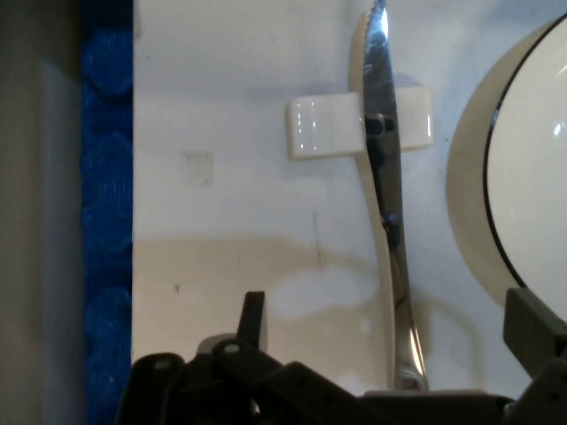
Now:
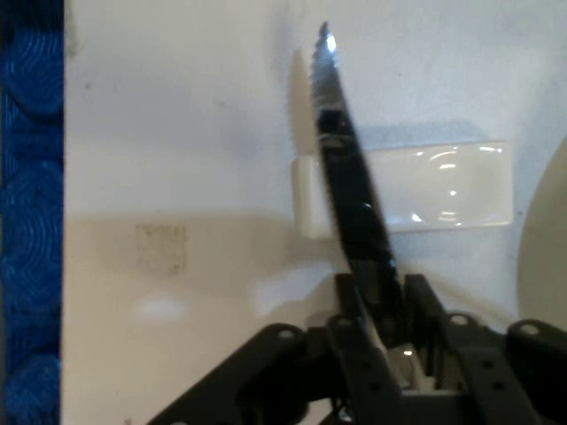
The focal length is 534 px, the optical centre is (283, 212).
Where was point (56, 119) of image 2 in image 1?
[123, 98]
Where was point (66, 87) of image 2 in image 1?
[135, 58]
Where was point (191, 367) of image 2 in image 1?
[217, 249]
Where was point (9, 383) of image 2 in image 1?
[87, 309]
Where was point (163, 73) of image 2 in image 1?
[197, 47]
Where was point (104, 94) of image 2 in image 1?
[159, 62]
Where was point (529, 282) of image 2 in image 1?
[453, 190]
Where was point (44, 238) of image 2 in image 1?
[115, 193]
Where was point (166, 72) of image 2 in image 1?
[200, 46]
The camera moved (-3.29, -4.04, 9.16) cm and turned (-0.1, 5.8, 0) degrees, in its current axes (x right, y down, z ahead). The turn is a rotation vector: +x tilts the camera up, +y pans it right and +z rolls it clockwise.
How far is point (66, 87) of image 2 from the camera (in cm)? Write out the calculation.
Same point in image 1: (135, 58)
Lens distortion: small
Corrected for the turn = (135, 58) rotated by (0.1, -5.8, 0) degrees = (75, 52)
Disparity in y = 52 - 87 = -35 px
Pixels from centre = 52 - 212 = -160 px
Depth = (focal length × move down - pixels from centre × move ahead) / disparity = (534 × (-4.04) - (-160) × 9.16) / (-35) = (-2157.36 - (-1465.6)) / (-35) = -691.76 / (-35) = 19.8 cm
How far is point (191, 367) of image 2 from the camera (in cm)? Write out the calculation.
Same point in image 1: (217, 249)
Lens distortion: small
Corrected for the turn = (217, 249) rotated by (0.1, -5.8, 0) degrees = (161, 249)
Disparity in y = 249 - 367 = -118 px
Pixels from centre = 249 - 212 = 37 px
Depth = (focal length × move down - pixels from centre × move ahead) / disparity = (534 × (-4.04) - 37 × 9.16) / (-118) = (-2157.36 - 338.92) / (-118) = -2496.28 / (-118) = 21.2 cm
